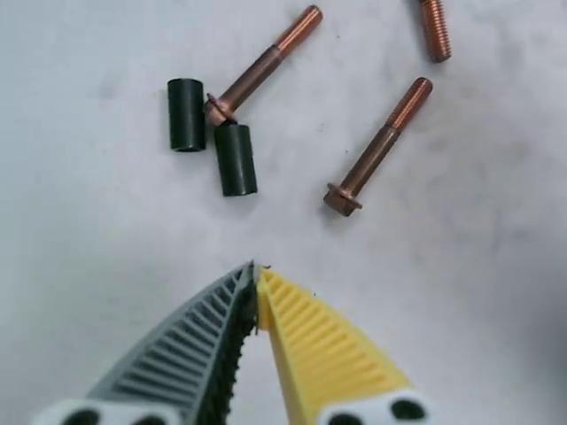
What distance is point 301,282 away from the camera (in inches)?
7.79

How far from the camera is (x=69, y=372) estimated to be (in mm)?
221

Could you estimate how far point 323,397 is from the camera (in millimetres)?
81

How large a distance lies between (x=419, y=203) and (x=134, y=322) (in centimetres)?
15.7

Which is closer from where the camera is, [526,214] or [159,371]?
[159,371]

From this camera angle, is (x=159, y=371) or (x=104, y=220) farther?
(x=104, y=220)

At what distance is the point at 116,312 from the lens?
8.39 inches

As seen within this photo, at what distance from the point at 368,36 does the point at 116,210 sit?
0.488 ft

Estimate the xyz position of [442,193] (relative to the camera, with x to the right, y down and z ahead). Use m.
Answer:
(0.076, -0.006, 0.185)

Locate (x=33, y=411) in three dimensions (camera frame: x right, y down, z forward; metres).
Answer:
(-0.138, 0.116, 0.227)

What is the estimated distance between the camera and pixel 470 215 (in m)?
0.185

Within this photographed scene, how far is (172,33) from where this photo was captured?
0.632 ft

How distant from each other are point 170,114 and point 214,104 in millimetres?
23

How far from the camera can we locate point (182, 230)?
20.3 centimetres

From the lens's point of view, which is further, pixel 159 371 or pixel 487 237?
pixel 487 237

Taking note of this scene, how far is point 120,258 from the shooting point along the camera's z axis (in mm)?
209

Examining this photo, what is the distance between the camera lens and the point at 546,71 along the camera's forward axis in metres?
0.175

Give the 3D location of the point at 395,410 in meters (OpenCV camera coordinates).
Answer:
(0.023, 0.039, 0.077)

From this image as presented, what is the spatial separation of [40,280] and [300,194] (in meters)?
0.148

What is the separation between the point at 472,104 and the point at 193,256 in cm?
15.0

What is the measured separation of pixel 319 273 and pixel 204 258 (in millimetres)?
58
